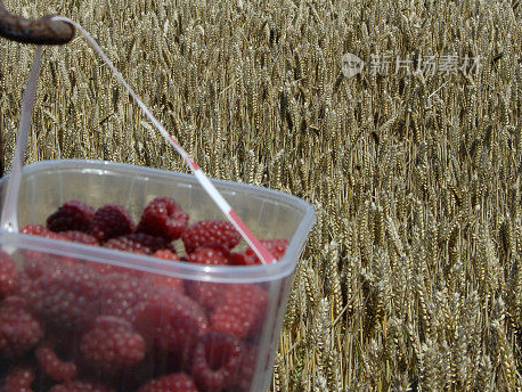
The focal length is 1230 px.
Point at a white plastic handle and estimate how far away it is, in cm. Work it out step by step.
Position in the image: (153, 120)
Edge pixels: (23, 111), (274, 259)
Apparent size = sqrt((274 - 23)^2 + (259 - 111)^2) = 291 px
Real size ≈ 11.4 cm
Distance = focal length * real size / apparent size = 1230 * 11.4 / 291 = 48.2 cm
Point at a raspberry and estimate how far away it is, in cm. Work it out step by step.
Position in the image: (65, 294)
Edge pixels: (30, 307), (98, 283)
Apparent size = sqrt((98 - 30)^2 + (307 - 283)^2) = 72 px
Real size ≈ 2.6 cm
Distance = focal length * real size / apparent size = 1230 * 2.6 / 72 = 44.4 cm
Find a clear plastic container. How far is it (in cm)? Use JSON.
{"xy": [116, 331], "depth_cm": 43.7}
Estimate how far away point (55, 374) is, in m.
0.45
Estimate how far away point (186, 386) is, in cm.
43.9
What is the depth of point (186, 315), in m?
0.44
